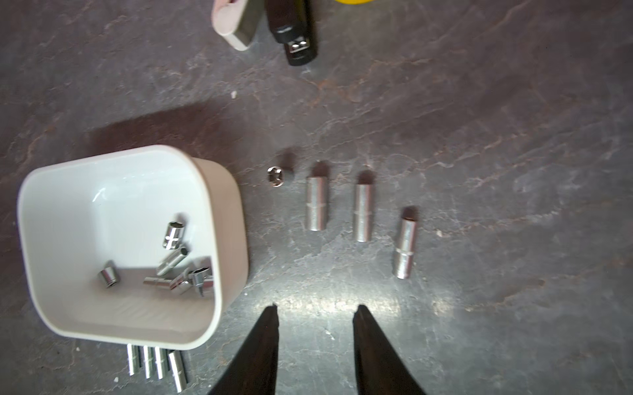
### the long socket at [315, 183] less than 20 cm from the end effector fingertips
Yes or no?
yes

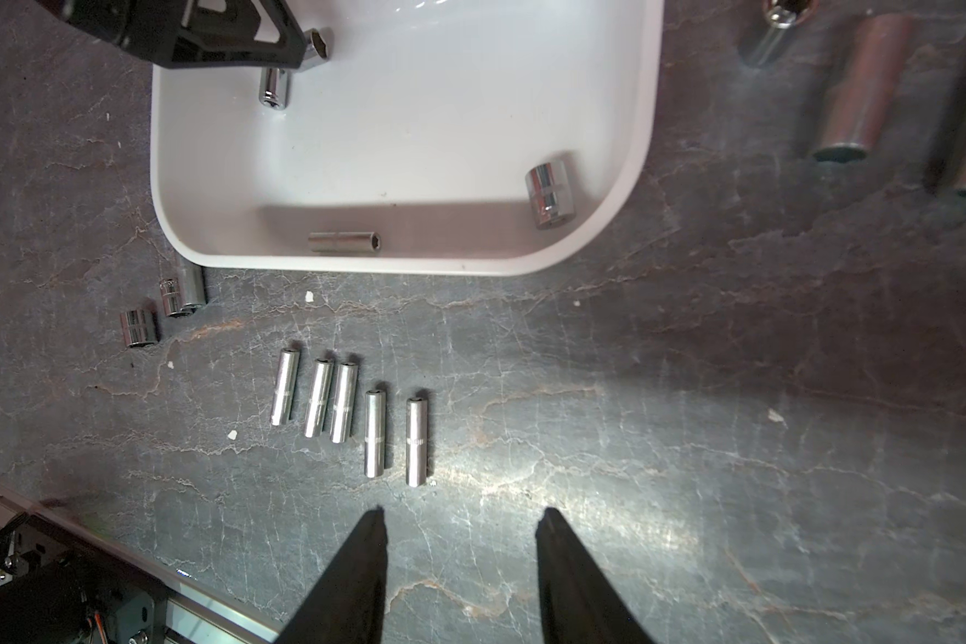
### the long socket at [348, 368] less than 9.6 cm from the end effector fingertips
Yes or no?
no

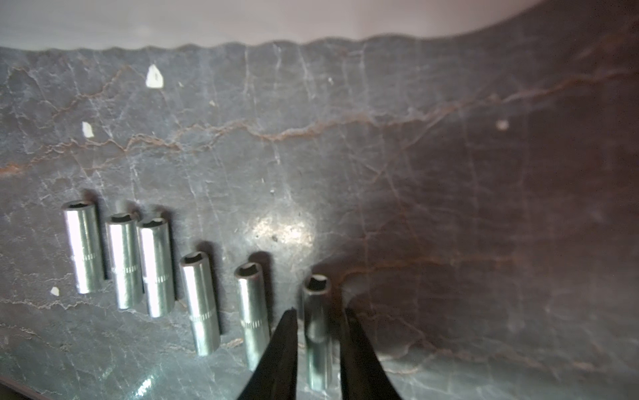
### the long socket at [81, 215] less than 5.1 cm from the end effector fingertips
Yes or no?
no

